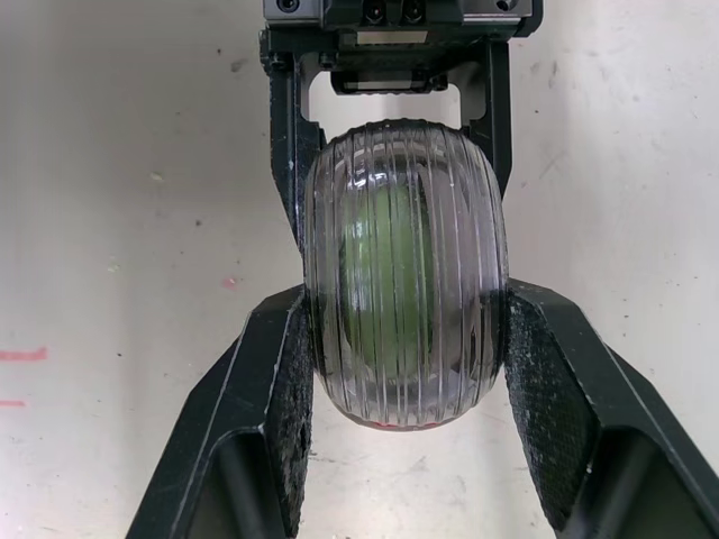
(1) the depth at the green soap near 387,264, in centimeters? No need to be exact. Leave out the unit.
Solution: 9
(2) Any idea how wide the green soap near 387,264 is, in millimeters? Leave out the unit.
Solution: 19
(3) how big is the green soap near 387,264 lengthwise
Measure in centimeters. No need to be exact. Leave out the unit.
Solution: 4
